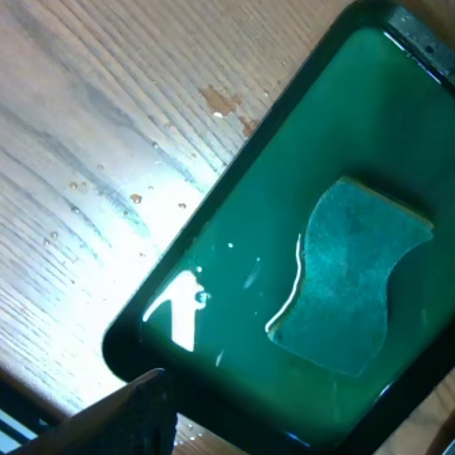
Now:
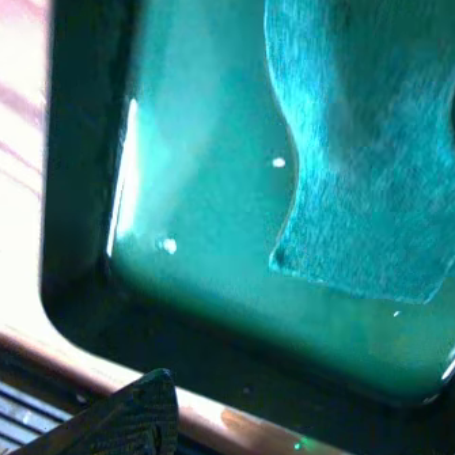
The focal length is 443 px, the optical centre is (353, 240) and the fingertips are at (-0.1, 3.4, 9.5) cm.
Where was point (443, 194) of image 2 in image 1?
[378, 318]
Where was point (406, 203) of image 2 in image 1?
[360, 319]
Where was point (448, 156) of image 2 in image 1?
[383, 299]
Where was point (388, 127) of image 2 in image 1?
[362, 281]
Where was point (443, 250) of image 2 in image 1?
[371, 348]
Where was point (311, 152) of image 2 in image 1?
[315, 282]
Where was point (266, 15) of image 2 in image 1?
[315, 213]
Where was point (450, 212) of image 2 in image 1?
[379, 327]
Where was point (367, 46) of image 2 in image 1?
[364, 244]
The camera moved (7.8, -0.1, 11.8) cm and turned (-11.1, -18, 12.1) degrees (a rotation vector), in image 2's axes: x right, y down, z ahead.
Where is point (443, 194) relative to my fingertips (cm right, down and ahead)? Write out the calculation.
In image 1: (378, 318)
Lens distortion: small
Corrected for the turn = (378, 318) rotated by (11.1, 18, -12.1) degrees = (531, 211)
Shift in x = 531 - 443 = 88 px
Pixels from centre = 531 - 353 = 178 px
Depth = (focal length · move right - pixels from centre · move ahead) / shift = (443 · 7.8 - 178 · 11.8) / 88 = (3455.4 - 2100.4) / 88 = 1355 / 88 = 15.4 cm
Right of the camera = (x - centre x) · depth / focal length = (443 - 353) · 15.4 / 443 = 3.1 cm
Down from the camera = (y - centre y) · depth / focal length = (194 - 240) · 15.4 / 443 = -1.6 cm
Offset = (right, down, depth) - fingertips = (3.1, -1.6, 15.4) - (-0.1, 3.4, 9.5) = (3.2, -5.0, 5.9) cm
Would closing now pinch that exact spot? no
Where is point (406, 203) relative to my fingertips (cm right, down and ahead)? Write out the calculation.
In image 1: (360, 319)
Lens distortion: small
Corrected for the turn = (360, 319) rotated by (11.1, 18, -12.1) degrees = (511, 216)
Shift in x = 511 - 406 = 105 px
Pixels from centre = 511 - 353 = 158 px
Depth = (focal length · move right - pixels from centre · move ahead) / shift = (443 · 7.8 - 158 · 11.8) / 105 = (3455.4 - 1864.4) / 105 = 1591 / 105 = 15.2 cm
Right of the camera = (x - centre x) · depth / focal length = (406 - 353) · 15.2 / 443 = 1.8 cm
Down from the camera = (y - centre y) · depth / focal length = (203 - 240) · 15.2 / 443 = -1.3 cm
Offset = (right, down, depth) - fingertips = (1.8, -1.3, 15.2) - (-0.1, 3.4, 9.5) = (1.9, -4.7, 5.7) cm
Would closing now pinch that exact spot? no
